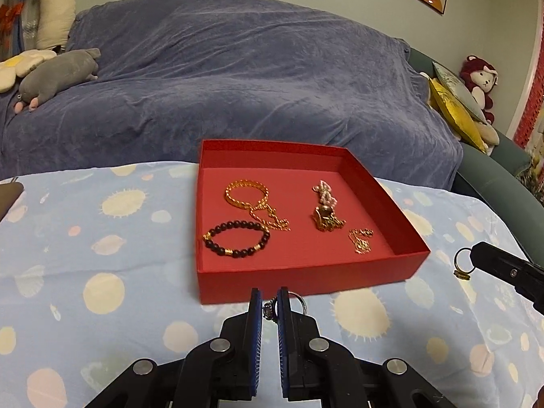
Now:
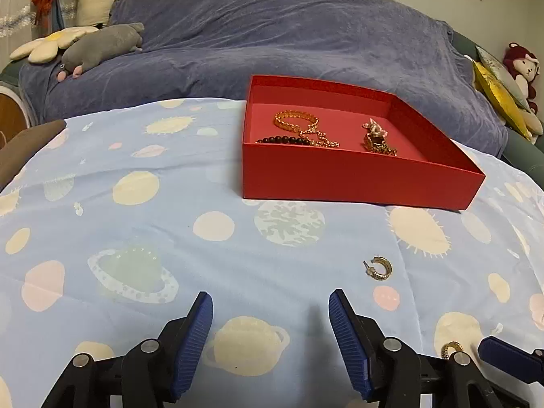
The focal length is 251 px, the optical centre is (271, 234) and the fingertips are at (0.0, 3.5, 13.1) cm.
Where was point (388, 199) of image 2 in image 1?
[334, 288]
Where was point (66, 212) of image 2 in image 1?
[44, 315]
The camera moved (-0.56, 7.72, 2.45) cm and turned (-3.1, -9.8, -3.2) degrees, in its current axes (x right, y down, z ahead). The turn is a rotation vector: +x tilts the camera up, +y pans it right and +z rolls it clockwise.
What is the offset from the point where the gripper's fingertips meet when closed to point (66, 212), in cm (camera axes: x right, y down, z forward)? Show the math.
Match in image 1: (44, 315)
Lens distortion: too large to triangulate
Estimated depth ≈ 17.1 cm
Right of the camera ≈ -18.8 cm
Down from the camera ≈ -2.1 cm
Offset = (right, down, depth) − fingertips = (-18.8, -2.1, 17.1) − (0.0, 3.5, 13.1) = (-18.8, -5.6, 4.0) cm
If I closed now, would that point be between the fingertips? no
